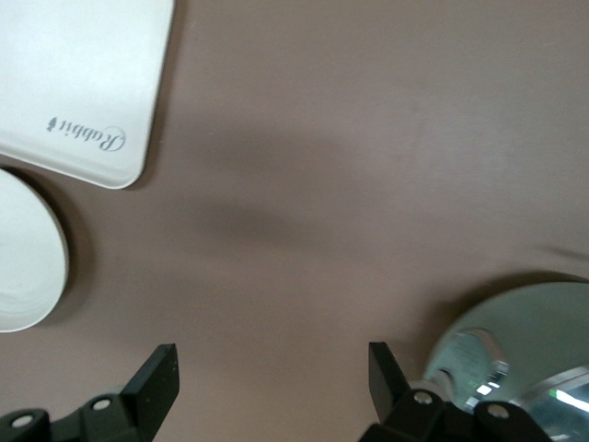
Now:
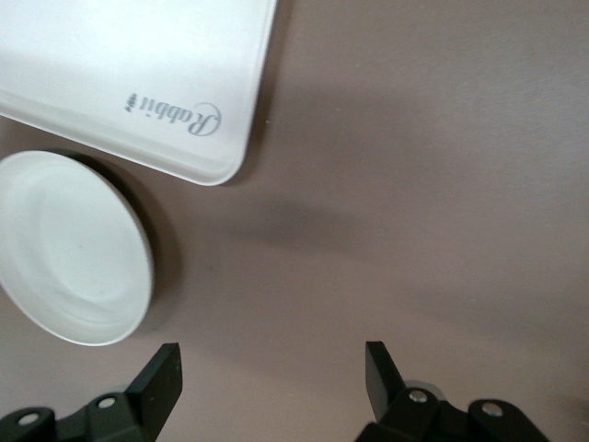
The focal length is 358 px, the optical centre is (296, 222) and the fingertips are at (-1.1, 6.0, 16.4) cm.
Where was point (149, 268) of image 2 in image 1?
[64, 262]
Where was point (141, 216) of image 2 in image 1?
[59, 217]
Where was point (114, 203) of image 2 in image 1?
[34, 205]
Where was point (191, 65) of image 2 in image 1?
[102, 98]
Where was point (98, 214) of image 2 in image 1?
[18, 214]
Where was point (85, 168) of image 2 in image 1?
[11, 177]
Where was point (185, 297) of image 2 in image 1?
[96, 286]
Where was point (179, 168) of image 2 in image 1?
[89, 176]
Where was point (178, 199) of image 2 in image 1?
[89, 200]
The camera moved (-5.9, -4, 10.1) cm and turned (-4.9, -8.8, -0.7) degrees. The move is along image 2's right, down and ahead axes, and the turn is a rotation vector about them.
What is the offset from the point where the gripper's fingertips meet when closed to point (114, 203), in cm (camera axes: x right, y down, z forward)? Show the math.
Same point in image 1: (34, 205)
Lens distortion: small
With the camera's turn undone = (34, 205) rotated by (4.9, 8.8, 0.7) degrees = (109, 174)
Disparity in y = 174 - 203 = -29 px
Pixels from centre = 174 - 222 = -48 px
Depth = (focal length × move down - pixels from centre × move ahead) / disparity = (358 × (-4) - (-48) × 10.1) / (-29) = (-1432 - (-484.8)) / (-29) = -947.2 / (-29) = 32.7 cm
Right of the camera ≈ -16.9 cm
Down from the camera ≈ -1.8 cm
From the fingertips = (right, down, depth) - fingertips = (-16.9, -1.8, 32.7) - (-1.1, 6.0, 16.4) = (-15.8, -7.8, 16.3) cm
Between the fingers? no
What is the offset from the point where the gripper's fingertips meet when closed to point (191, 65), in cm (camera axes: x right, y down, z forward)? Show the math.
Same point in image 1: (102, 98)
Lens distortion: small, but there's too little parallax to triangulate reliably
Depth by eye ≈ 27.4 cm
Right of the camera = (x - centre x) × depth / focal length = (191 - 296) × 27.4 / 358 = -8.0 cm
Down from the camera = (y - centre y) × depth / focal length = (65 - 222) × 27.4 / 358 = -12.0 cm
From the fingertips = (right, down, depth) - fingertips = (-8.0, -12.0, 27.4) - (-1.1, 6.0, 16.4) = (-6.9, -18.0, 11.0) cm
Between the fingers? no
